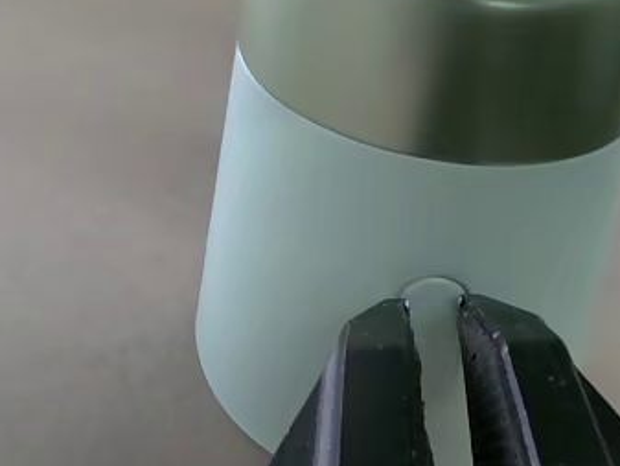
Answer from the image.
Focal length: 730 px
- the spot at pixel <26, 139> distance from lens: 193 millimetres
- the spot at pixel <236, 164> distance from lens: 118 millimetres
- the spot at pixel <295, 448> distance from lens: 69 millimetres
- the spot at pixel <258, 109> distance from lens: 109 millimetres
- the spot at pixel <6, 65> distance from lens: 221 millimetres
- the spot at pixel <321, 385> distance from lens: 77 millimetres
